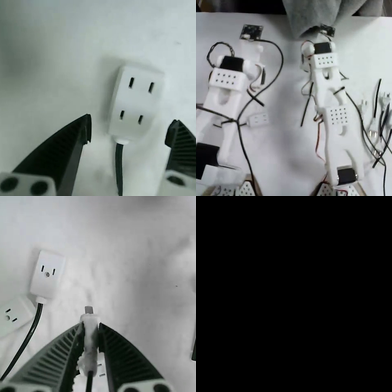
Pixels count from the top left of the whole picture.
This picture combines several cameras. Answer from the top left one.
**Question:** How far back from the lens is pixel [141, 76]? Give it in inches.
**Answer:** 5.5

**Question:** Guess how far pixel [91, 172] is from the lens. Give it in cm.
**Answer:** 18.1

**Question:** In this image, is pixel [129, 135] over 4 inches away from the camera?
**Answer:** Yep.

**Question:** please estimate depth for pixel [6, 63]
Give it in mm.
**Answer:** 167

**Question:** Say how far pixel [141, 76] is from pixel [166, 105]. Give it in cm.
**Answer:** 3.3

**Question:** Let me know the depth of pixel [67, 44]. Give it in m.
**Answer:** 0.152

